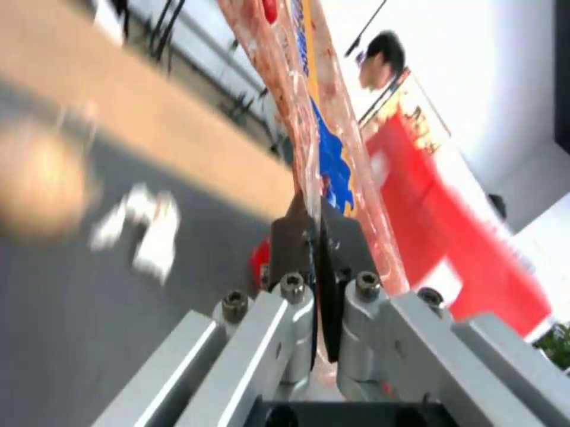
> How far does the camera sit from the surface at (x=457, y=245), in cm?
Approximately 25.0cm.
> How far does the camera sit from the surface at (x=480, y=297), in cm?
Approximately 24.5cm.
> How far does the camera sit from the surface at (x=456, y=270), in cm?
Approximately 25.1cm.
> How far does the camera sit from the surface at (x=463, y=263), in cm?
Approximately 24.9cm.
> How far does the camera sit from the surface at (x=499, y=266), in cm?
Approximately 23.5cm.
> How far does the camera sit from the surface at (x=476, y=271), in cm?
Approximately 24.3cm.
